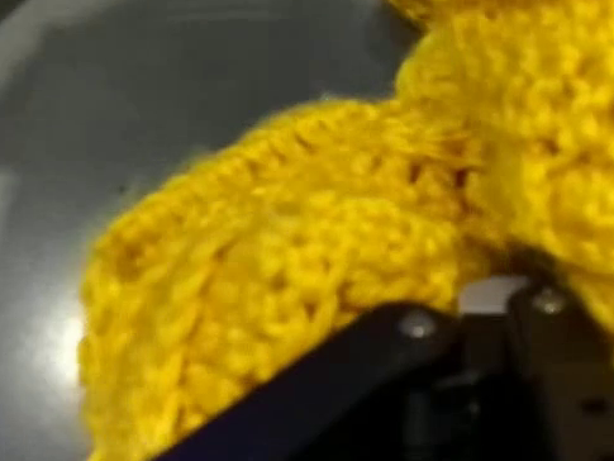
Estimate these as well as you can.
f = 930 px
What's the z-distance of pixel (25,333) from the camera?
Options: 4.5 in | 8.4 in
8.4 in
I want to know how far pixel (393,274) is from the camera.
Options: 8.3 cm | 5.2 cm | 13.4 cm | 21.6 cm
13.4 cm
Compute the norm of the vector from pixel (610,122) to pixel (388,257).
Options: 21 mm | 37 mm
37 mm
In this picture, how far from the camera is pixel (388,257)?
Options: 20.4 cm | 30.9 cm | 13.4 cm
13.4 cm
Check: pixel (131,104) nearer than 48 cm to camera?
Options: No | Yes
Yes
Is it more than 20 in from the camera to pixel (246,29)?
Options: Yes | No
No
